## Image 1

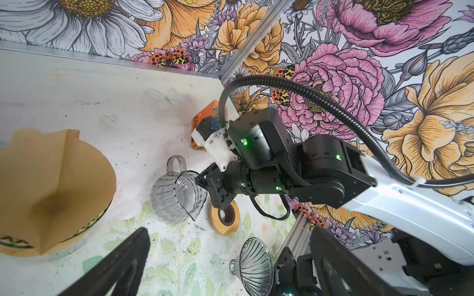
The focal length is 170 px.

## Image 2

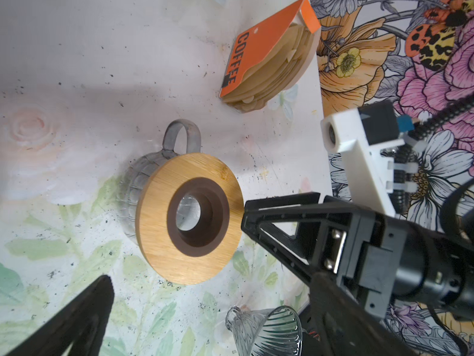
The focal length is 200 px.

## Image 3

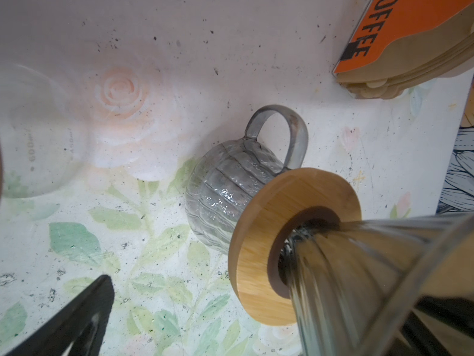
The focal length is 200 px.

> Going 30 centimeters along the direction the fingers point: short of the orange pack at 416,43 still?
No.
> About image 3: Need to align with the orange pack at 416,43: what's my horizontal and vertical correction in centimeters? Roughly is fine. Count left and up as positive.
-20, +10
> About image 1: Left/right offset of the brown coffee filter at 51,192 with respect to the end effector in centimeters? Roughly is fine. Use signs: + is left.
+20
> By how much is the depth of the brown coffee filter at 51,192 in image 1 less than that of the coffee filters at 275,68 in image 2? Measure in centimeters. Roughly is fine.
11
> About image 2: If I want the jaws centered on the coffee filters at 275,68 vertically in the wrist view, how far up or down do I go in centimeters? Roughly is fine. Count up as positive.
+8
